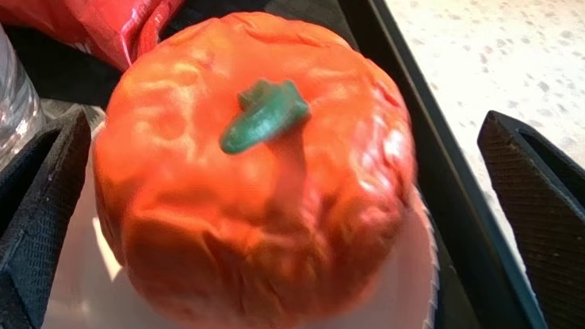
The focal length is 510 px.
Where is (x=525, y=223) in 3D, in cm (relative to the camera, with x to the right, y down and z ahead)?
(4.6, 1.2, 10.6)

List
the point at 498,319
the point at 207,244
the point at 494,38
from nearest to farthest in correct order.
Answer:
the point at 207,244, the point at 498,319, the point at 494,38

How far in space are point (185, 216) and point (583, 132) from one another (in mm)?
147

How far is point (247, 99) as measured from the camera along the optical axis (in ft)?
0.337

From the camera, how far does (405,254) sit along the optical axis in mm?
139

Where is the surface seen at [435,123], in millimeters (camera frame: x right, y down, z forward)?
(44, -13, 165)

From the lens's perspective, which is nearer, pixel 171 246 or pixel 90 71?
pixel 171 246

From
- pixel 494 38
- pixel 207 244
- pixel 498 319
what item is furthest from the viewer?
pixel 494 38

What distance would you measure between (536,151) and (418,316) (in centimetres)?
4.8

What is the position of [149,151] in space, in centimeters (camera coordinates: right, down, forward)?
(-2.9, -0.3, 10.0)

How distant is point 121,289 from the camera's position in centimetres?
13.7

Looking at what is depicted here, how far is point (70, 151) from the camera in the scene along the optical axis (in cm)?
10.4

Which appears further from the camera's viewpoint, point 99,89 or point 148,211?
point 99,89

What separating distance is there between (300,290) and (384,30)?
0.113 m

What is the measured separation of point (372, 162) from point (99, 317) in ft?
0.270

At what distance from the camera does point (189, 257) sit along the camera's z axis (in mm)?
97

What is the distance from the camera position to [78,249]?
0.141 metres

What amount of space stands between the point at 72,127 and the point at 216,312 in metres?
0.050

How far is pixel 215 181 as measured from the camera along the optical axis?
9.7cm

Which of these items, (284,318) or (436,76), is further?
(436,76)

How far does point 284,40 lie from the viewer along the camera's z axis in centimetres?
11.9

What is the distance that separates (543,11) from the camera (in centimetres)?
21.0
